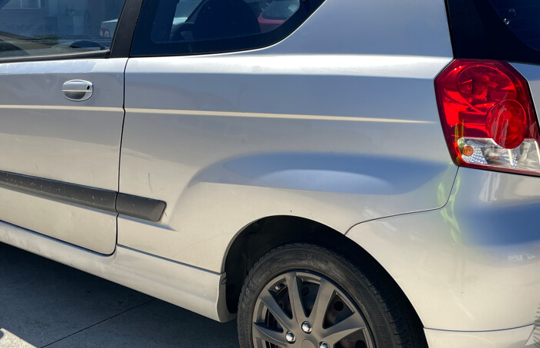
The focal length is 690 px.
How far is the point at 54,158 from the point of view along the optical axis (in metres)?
3.01

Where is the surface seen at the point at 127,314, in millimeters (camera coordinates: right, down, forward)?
(-699, 690, 3401)

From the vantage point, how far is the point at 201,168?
96.4 inches

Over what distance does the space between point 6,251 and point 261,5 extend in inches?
105

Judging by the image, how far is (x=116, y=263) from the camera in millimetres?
2888

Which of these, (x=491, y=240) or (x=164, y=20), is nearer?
(x=491, y=240)

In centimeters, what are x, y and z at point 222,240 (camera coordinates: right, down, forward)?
(-17, 24, 246)

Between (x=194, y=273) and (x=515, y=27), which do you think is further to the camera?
(x=194, y=273)

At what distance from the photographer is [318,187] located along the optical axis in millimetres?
2128

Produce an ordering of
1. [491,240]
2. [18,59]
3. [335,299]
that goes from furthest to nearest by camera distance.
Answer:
[18,59], [335,299], [491,240]

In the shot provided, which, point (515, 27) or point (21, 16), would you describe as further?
point (21, 16)

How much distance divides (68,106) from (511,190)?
182 centimetres

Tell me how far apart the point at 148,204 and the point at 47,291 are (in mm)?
1330

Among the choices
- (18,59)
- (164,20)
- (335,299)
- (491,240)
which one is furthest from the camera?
(18,59)

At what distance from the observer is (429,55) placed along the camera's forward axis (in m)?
1.99

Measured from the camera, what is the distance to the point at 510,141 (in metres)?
1.93

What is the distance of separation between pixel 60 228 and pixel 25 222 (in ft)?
0.97

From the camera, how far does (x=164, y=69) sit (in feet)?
8.40

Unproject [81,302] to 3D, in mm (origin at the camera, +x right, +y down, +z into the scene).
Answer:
(-961, 657, 3529)

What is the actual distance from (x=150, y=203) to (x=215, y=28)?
2.30 ft

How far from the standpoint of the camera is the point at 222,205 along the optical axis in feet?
7.90

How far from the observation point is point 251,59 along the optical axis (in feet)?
7.68

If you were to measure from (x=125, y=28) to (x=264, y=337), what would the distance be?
4.35ft
